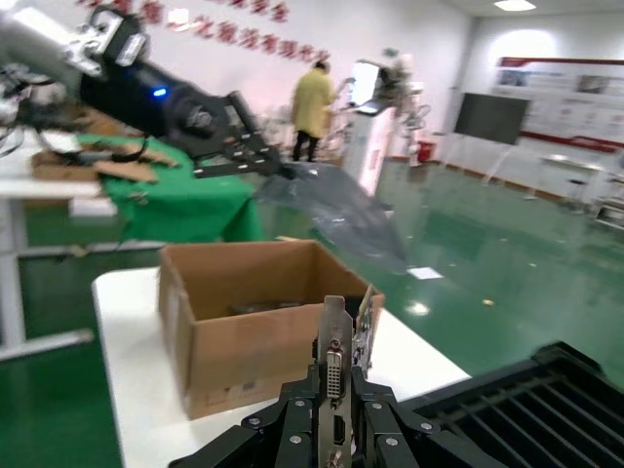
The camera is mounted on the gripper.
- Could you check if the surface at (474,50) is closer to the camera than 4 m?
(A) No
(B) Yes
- A
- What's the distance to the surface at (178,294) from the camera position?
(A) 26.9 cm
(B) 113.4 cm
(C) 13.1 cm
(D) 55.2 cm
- D
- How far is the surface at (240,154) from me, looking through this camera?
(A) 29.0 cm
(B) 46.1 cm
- B
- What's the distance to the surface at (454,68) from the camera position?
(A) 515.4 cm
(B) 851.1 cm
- B
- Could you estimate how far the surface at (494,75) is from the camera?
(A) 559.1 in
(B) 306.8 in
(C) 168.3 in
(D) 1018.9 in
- B
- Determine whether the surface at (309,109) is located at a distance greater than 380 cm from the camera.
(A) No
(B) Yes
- B
